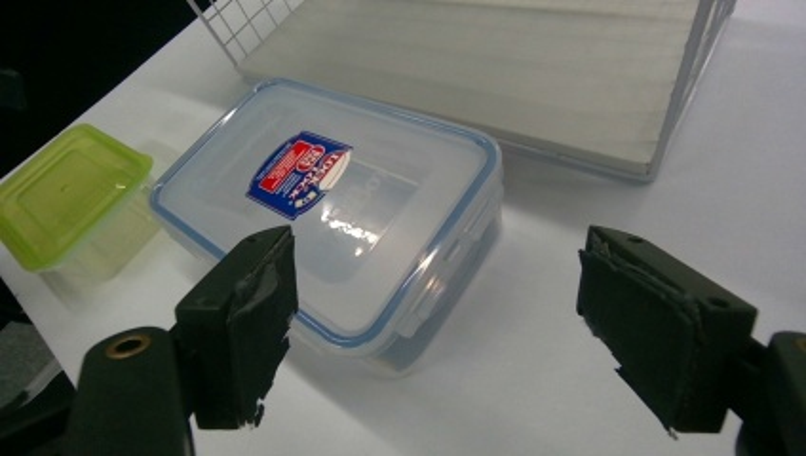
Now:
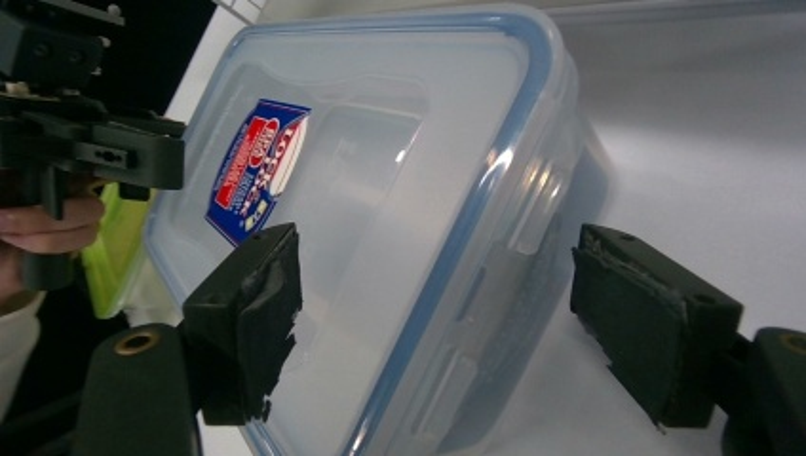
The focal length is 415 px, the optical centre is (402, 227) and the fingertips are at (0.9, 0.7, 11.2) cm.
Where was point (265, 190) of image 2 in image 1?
[314, 186]
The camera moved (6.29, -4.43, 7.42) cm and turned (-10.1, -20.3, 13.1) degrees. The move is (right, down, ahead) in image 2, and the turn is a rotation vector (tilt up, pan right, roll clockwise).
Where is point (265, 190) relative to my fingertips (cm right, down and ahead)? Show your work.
Same point in image 1: (314, 186)
Lens distortion: small
With the camera's turn undone = (314, 186) rotated by (10.1, 20.3, -13.1) degrees = (446, 116)
Shift in x = 446 − 265 = 181 px
Pixels from centre = 446 − 402 = 44 px
Depth = (focal length × move right − pixels from centre × move ahead) ÷ shift = (415 × 6.29 − 44 × 7.42) ÷ 181 = (2610.35 − 326.48) ÷ 181 = 2283.87 ÷ 181 = 12.6 cm
Right of the camera = (x − centre x) × depth ÷ focal length = (265 − 402) × 12.6 ÷ 415 = -4.2 cm
Down from the camera = (y − centre y) × depth ÷ focal length = (190 − 227) × 12.6 ÷ 415 = -1.1 cm
Offset = (right, down, depth) − fingertips = (-4.2, -1.1, 12.6) − (0.9, 0.7, 11.2) = (-5.1, -1.8, 1.4) cm
If I closed now, would that point be between the fingertips? no
